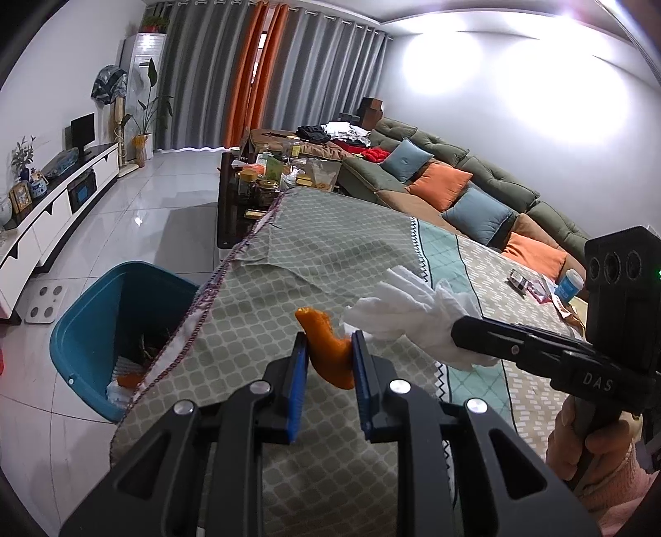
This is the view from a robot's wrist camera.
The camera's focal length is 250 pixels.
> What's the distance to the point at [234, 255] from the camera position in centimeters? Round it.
25
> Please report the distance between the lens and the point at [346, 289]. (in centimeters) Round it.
25
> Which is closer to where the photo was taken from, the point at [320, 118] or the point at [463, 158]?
point at [463, 158]
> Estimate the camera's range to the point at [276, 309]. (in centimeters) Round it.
21
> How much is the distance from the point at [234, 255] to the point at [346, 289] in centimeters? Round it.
12
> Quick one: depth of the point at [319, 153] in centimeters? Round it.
215
